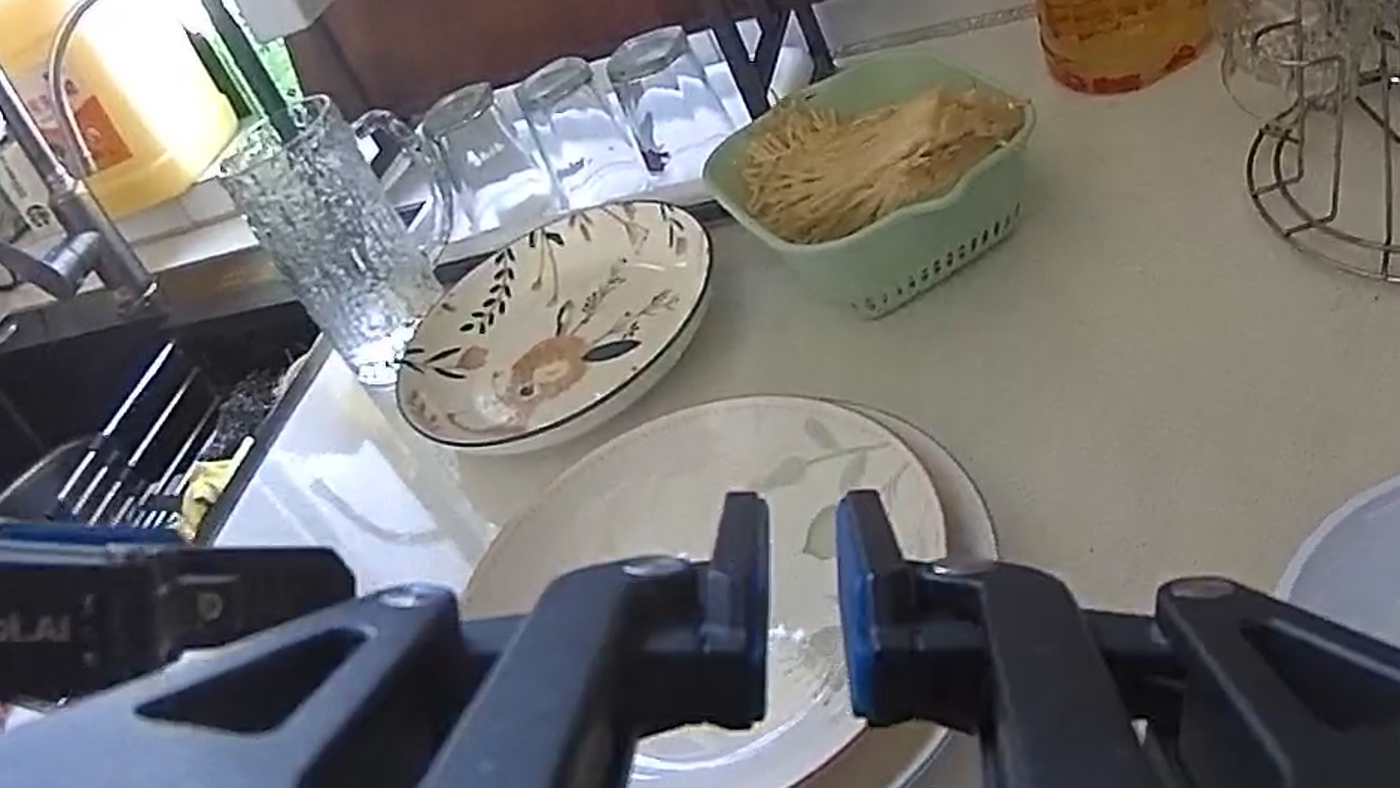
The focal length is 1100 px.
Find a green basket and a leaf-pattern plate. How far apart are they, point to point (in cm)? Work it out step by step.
Green basket: pixel (892, 262), depth ≈ 47.0 cm
Leaf-pattern plate: pixel (587, 309), depth ≈ 57.9 cm
Gap in the image plane ≈ 15.4 cm
Depth gap = 57.9 − 47.0 = 10.9 cm
Total distance = √(gap in the image plane² + depth gap²) = √(15.4² + 10.9²) = 18.9 cm
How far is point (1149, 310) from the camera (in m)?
0.44
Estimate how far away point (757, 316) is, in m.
0.53
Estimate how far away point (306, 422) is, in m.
0.61
